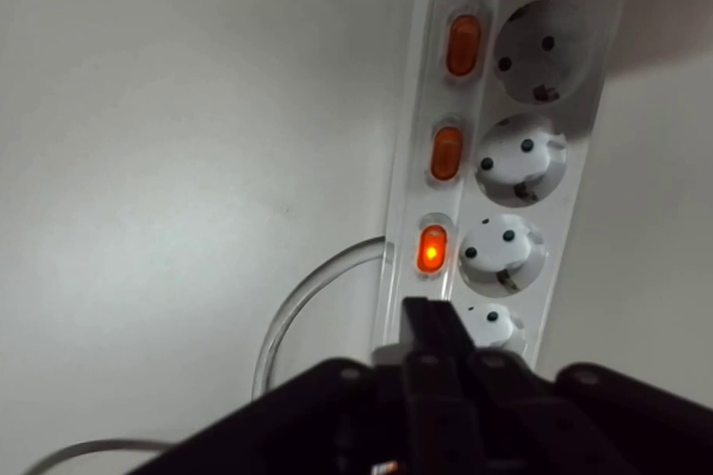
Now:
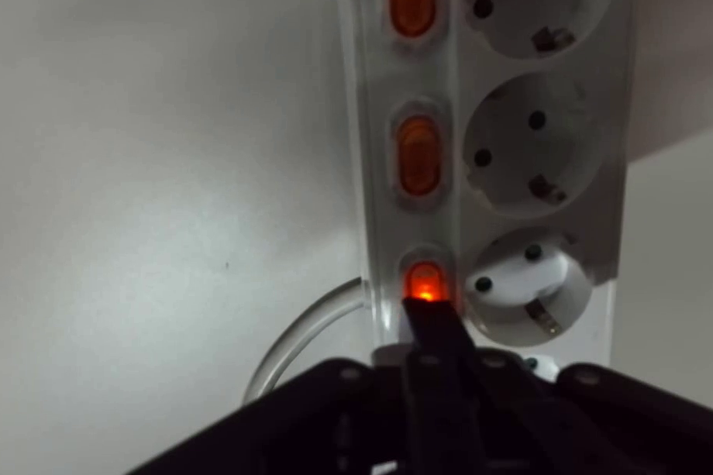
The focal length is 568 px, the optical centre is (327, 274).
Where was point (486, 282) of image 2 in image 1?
[472, 251]
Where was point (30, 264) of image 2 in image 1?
[141, 183]
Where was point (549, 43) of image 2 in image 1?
[544, 94]
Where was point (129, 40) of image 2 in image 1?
[254, 35]
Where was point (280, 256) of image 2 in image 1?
[325, 211]
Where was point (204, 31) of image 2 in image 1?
[309, 39]
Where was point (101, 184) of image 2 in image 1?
[209, 133]
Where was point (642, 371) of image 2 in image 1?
[571, 345]
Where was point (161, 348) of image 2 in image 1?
[222, 264]
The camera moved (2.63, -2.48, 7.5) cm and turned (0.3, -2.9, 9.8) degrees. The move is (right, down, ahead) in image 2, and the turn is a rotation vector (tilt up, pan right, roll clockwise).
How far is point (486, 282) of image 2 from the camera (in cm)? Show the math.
In image 1: (472, 251)
Lens distortion: small
Corrected for the turn = (472, 251) rotated by (-0.3, 2.9, -9.8) degrees = (497, 227)
Disparity in y = 227 - 282 = -55 px
Pixels from centre = 227 - 274 = -47 px
Depth = (focal length * move down - pixels from centre * move ahead) / disparity = (568 * (-2.48) - (-47) * 7.5) / (-55) = (-1408.64 - (-352.5)) / (-55) = -1056.14 / (-55) = 19.2 cm
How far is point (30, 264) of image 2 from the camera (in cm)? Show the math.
In image 1: (141, 183)
Lens distortion: small
Corrected for the turn = (141, 183) rotated by (-0.3, 2.9, -9.8) degrees = (160, 217)
Disparity in x = 160 - 30 = 130 px
Pixels from centre = 160 - 327 = -167 px
Depth = (focal length * move right - pixels from centre * move ahead) / disparity = (568 * 2.63 - (-167) * 7.5) / 130 = (1493.84 - (-1252.5)) / 130 = 2746.34 / 130 = 21.1 cm
